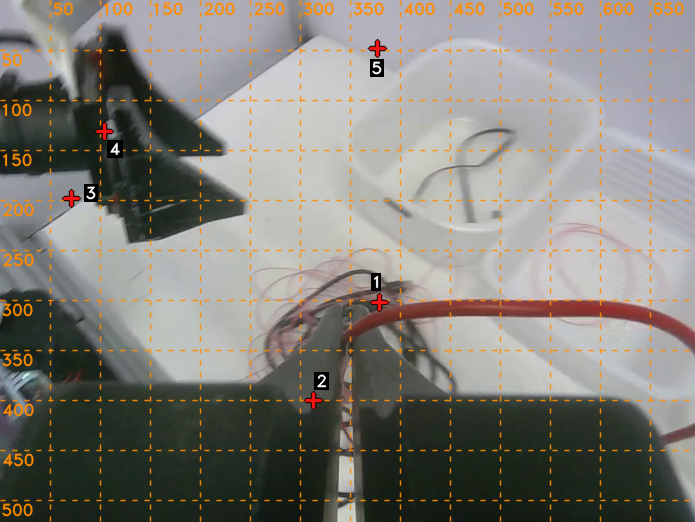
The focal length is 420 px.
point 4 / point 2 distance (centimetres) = 27
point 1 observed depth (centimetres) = 63
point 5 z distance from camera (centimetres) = 87
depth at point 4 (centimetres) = 27
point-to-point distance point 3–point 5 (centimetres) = 67
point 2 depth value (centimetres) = 7
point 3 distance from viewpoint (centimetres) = 80
